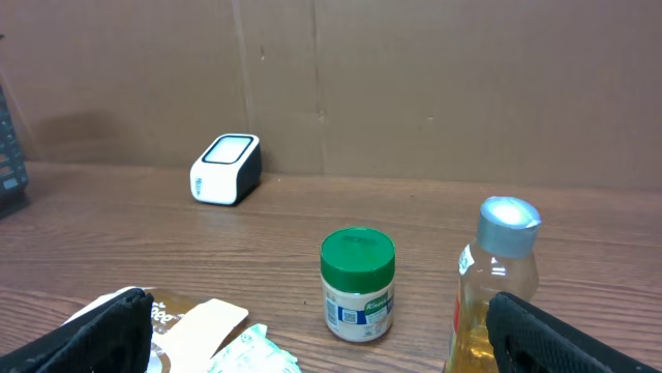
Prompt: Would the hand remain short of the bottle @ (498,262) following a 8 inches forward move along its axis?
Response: Nope

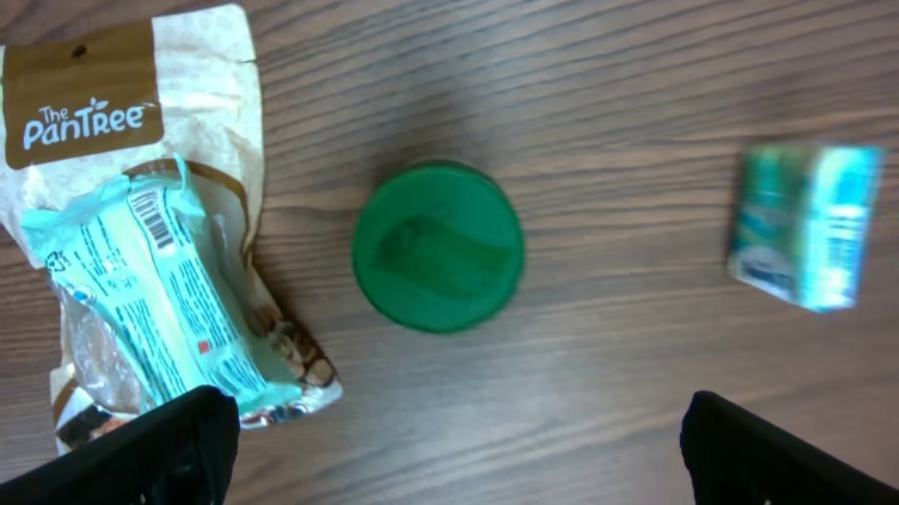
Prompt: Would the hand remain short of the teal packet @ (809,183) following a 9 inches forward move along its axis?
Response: Nope

